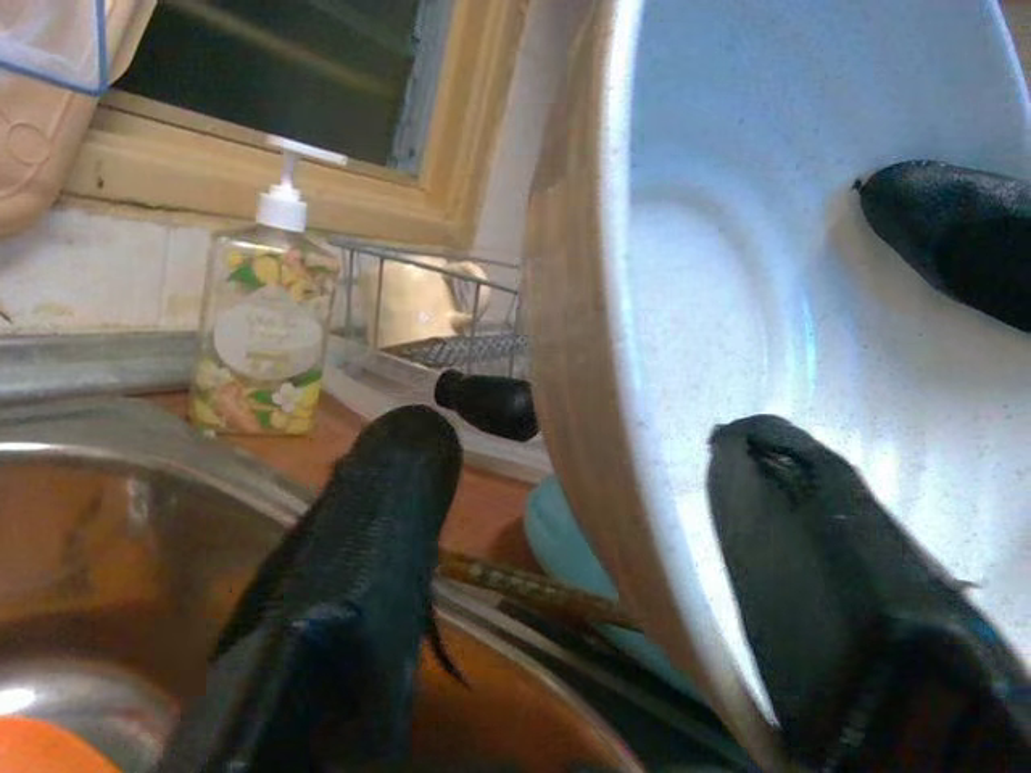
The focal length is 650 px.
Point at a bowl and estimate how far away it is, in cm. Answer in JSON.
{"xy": [772, 355], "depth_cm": 17.1}
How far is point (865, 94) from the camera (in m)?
0.160
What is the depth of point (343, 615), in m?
0.060
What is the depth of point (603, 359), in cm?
6.5
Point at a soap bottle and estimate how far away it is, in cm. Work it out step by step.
Pixel: (258, 345)
Edge pixels: (247, 431), (292, 155)
Apparent size = √((292 - 247)² + (431 - 155)²) = 280 px
Actual size ≈ 17.3 cm
Distance from the camera = focal length × actual size / apparent size = 650 × 17.3 / 280 = 40.2 cm
